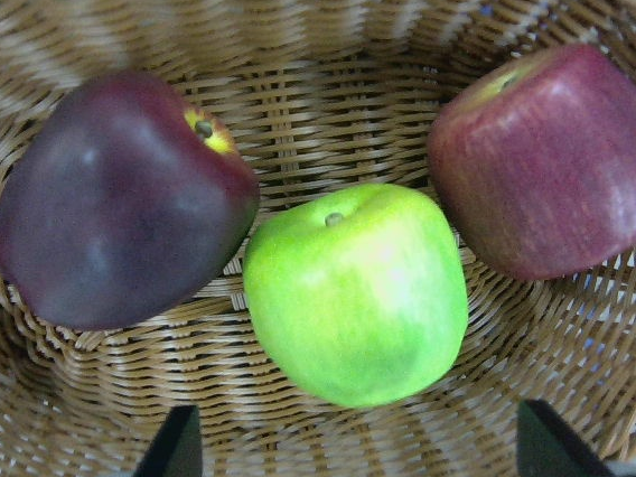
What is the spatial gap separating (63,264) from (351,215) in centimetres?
9.1

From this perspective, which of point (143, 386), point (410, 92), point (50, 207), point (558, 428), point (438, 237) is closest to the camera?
point (558, 428)

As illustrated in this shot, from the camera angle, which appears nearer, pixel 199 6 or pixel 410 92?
pixel 199 6

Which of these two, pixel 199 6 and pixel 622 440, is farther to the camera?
pixel 622 440

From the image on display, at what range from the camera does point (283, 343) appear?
0.175 metres

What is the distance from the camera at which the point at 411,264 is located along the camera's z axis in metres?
0.165

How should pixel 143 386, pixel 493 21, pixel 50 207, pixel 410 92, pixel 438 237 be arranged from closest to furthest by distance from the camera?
pixel 50 207, pixel 438 237, pixel 493 21, pixel 410 92, pixel 143 386

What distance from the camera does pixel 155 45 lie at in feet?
0.640

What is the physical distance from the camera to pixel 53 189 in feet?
0.489

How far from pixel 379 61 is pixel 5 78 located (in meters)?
0.144

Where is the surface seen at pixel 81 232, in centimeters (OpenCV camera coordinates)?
(-6.9, -0.2, 15.2)

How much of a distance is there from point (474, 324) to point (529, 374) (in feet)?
0.112

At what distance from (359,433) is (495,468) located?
0.204ft

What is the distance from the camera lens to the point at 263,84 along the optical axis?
8.63 inches

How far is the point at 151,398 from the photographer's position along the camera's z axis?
252mm

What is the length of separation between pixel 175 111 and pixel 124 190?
30mm

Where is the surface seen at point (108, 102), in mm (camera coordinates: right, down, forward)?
(-61, -39, 150)

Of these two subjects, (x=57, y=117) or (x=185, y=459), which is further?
(x=57, y=117)

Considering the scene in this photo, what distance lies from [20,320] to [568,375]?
25.0 centimetres

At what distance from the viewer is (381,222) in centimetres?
16.9

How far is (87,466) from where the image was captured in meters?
0.238

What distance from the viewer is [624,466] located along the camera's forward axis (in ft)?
0.694

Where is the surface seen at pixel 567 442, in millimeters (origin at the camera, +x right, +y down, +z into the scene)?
(57, 47, 120)
